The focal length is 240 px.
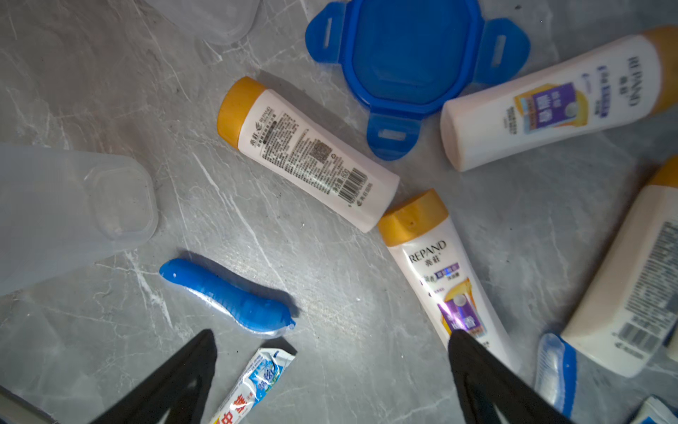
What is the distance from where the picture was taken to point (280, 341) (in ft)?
0.624

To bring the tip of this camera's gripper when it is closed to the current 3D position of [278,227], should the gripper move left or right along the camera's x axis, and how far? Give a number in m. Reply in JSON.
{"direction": "left", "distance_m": 0.040}

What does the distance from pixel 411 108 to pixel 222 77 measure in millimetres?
134

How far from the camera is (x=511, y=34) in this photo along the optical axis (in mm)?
141

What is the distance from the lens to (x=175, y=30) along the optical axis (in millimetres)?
169

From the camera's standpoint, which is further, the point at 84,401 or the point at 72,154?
the point at 84,401

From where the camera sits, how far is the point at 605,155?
0.149 m

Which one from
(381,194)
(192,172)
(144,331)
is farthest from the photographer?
(144,331)

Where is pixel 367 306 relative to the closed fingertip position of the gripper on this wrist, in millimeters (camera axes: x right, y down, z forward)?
(26, 19, 82)

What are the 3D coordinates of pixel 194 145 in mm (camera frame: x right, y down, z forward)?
(-103, -43, 178)

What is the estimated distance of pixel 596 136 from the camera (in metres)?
0.148

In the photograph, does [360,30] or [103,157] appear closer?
[360,30]

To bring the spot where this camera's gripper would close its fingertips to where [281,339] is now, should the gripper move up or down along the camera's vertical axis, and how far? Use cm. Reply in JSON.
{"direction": "down", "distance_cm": 4.8}

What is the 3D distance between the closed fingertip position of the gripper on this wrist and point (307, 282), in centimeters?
8.8

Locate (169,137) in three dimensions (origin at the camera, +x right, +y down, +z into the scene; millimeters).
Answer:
(-122, -48, 179)

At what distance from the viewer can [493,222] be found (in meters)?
0.161

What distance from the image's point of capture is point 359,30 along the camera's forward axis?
5.94 inches

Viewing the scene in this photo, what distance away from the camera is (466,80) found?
14.7 centimetres

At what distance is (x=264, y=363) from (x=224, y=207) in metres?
0.118

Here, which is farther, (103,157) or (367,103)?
(103,157)

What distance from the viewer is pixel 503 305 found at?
166mm

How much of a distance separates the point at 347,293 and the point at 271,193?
9.0 cm

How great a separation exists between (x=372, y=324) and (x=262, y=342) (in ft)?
0.296

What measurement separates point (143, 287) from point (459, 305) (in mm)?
241

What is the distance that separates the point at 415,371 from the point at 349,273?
0.283 ft

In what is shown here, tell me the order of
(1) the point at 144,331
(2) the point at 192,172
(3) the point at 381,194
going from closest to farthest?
(3) the point at 381,194 < (2) the point at 192,172 < (1) the point at 144,331

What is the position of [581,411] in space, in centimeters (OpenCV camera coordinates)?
(17.6, 13.5, 16.8)
